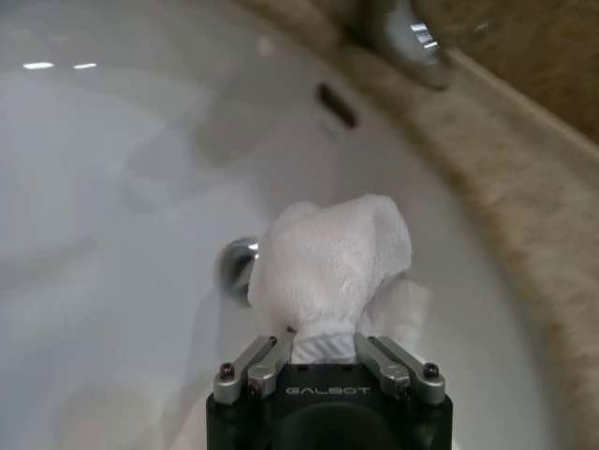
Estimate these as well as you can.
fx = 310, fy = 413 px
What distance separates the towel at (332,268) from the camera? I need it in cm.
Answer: 17.1 cm
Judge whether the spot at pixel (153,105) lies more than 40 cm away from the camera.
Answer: No
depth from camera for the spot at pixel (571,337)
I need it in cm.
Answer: 20.4 cm
